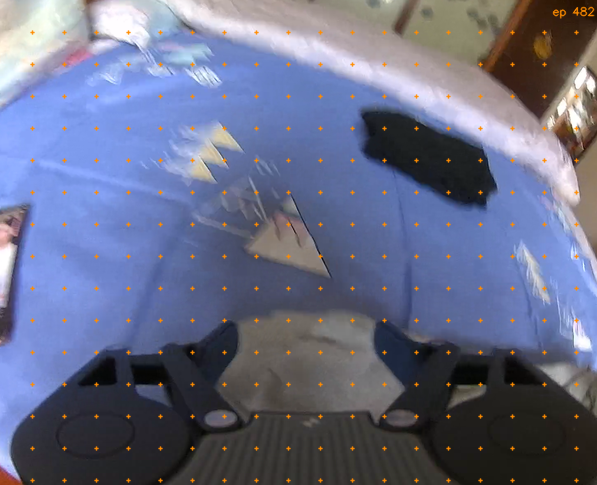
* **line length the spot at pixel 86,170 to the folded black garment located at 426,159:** 20 inches.
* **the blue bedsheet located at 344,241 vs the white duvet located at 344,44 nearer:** The blue bedsheet.
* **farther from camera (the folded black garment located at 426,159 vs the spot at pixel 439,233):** The folded black garment located at 426,159.
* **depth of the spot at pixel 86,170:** 11 inches.
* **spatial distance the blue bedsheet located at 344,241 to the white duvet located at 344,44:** 29 inches.
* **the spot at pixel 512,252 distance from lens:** 18 inches.
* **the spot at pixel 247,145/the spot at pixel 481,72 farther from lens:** The spot at pixel 481,72.
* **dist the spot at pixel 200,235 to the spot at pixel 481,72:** 63 inches.
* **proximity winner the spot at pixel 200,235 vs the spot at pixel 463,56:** The spot at pixel 200,235.
